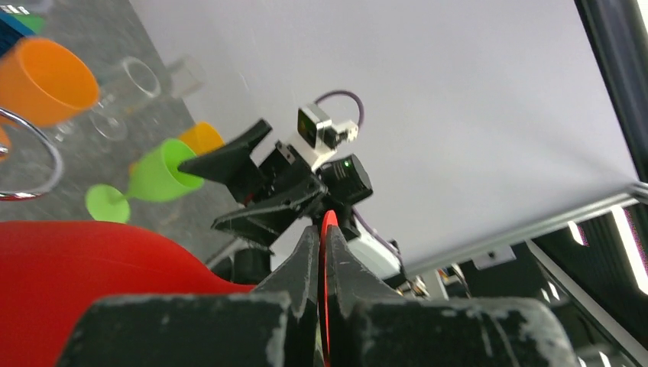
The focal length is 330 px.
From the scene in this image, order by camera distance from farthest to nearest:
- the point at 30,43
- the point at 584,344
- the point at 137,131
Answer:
1. the point at 584,344
2. the point at 137,131
3. the point at 30,43

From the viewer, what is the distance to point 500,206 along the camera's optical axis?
82.7 cm

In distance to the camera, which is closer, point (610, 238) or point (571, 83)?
point (571, 83)

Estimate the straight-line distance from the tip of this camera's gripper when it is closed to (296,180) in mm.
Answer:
250

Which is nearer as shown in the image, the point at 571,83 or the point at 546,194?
the point at 571,83

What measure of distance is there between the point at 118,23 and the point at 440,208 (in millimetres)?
893

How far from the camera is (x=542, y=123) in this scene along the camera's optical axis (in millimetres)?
767

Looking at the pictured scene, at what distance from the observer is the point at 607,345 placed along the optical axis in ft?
13.797

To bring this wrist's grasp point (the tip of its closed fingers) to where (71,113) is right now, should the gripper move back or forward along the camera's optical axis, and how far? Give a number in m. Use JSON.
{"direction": "forward", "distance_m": 0.226}

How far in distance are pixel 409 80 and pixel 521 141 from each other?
1.002ft

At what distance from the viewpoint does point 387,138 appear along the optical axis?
0.840 meters

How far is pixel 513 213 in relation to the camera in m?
0.826

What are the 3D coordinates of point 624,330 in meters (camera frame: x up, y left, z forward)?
(-1.765, -3.571, 3.960)

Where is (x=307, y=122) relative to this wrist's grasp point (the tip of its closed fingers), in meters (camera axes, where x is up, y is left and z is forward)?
(0.092, 0.024, 0.245)

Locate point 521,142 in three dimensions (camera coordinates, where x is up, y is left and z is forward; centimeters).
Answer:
(10.0, -46.0, 78.5)

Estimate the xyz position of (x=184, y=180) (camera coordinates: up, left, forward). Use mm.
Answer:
(7, 217, 494)

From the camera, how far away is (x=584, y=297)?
14.685 feet

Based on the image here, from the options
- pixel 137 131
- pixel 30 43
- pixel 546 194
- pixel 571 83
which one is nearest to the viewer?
pixel 30 43

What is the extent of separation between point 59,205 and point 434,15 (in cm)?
81.0

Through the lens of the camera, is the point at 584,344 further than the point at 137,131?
Yes

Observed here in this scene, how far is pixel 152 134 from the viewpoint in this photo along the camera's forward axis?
27.87 inches

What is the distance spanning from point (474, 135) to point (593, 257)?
428.7 centimetres

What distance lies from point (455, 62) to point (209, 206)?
0.675 m

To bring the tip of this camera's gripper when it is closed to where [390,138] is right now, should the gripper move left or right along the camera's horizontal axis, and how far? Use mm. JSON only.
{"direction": "right", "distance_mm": 156}

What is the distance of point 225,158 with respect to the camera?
40.2 centimetres

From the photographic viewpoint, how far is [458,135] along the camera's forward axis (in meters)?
0.806

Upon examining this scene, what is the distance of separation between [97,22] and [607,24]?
1076 millimetres
